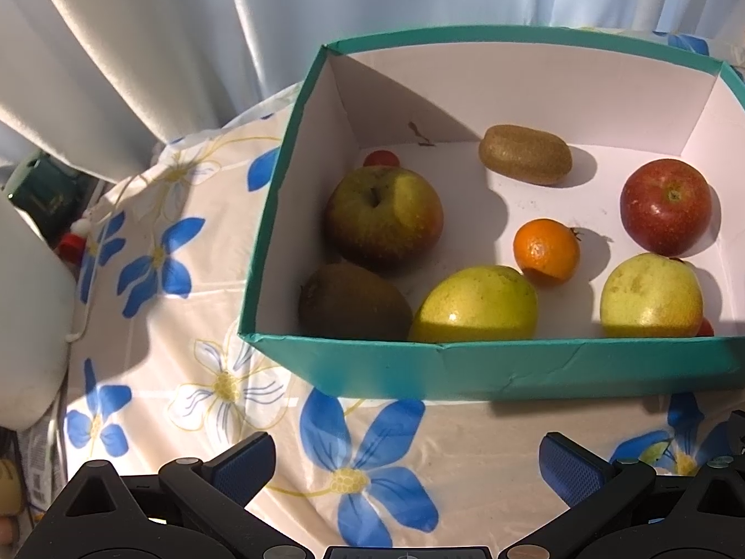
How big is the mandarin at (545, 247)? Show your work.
Actual span ≈ 4.0 cm
Edges: (542, 218), (551, 287)
Span in the image = √((551 - 542)² + (287 - 218)²) = 70 px
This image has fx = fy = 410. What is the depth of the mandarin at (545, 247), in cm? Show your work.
Distance = focal length × actual span / span in the image = 410 × 4.0 / 70 = 23.4 cm
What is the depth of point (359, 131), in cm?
29.0
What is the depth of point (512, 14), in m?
0.350
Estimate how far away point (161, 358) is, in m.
0.274
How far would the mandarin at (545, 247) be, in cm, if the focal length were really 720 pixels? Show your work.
Distance = focal length × actual span / span in the image = 720 × 4.0 / 70 = 41.1 cm
